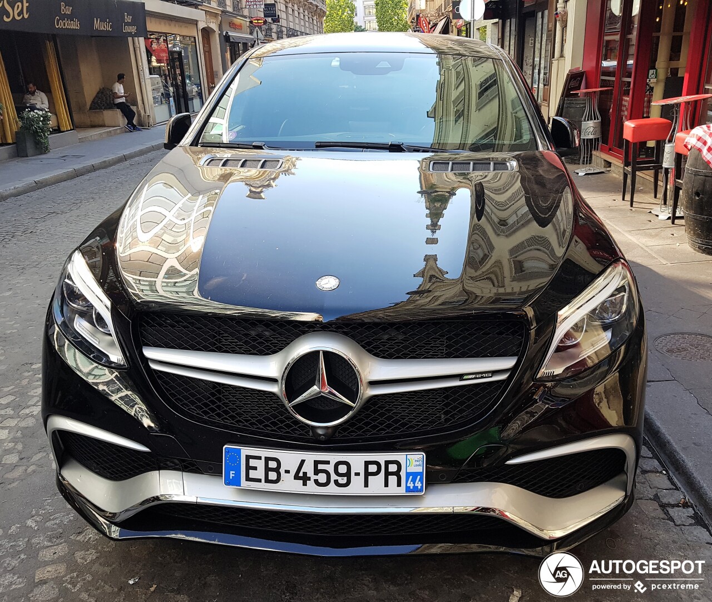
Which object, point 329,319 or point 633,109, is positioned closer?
point 329,319

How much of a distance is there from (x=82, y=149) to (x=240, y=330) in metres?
15.4

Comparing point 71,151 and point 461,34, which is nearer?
point 71,151

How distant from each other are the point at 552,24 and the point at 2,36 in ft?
44.0

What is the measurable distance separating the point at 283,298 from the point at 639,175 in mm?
7701

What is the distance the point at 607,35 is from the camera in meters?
10.5

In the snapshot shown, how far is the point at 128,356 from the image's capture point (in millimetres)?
1820

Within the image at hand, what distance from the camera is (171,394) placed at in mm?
1813

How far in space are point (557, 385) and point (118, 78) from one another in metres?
20.7

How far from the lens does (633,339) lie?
1.89 metres

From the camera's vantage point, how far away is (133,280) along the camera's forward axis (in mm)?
1918

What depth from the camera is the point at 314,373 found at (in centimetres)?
173

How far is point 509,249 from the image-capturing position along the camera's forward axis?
1966mm

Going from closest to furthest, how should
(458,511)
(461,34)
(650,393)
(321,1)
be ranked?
(458,511) < (650,393) < (461,34) < (321,1)

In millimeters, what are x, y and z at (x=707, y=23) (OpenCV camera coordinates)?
(3736, -2949, 7047)

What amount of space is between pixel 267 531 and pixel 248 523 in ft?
0.19

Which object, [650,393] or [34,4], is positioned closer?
[650,393]

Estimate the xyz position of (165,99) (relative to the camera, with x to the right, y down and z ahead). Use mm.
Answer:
(-6708, -7080, 23328)

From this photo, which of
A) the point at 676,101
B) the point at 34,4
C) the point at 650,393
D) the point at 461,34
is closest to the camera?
the point at 650,393

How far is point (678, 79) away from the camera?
8203 millimetres

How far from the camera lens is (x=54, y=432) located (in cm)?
194

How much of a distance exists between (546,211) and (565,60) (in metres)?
11.3

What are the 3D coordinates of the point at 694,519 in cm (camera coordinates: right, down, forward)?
(123, 80, 241)
